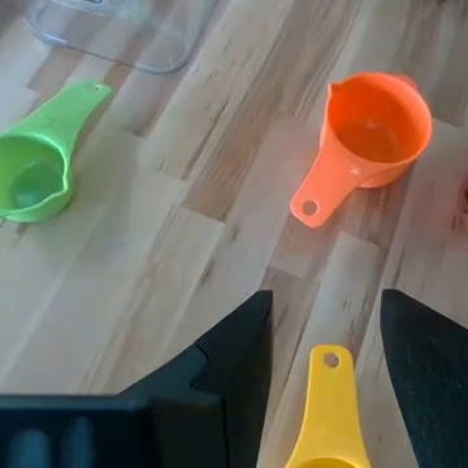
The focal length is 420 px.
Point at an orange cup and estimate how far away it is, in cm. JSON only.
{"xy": [376, 134], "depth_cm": 38.0}
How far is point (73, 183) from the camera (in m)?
0.33
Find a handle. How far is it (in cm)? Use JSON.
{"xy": [330, 441], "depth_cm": 25.5}
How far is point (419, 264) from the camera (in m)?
0.34
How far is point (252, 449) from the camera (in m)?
0.08
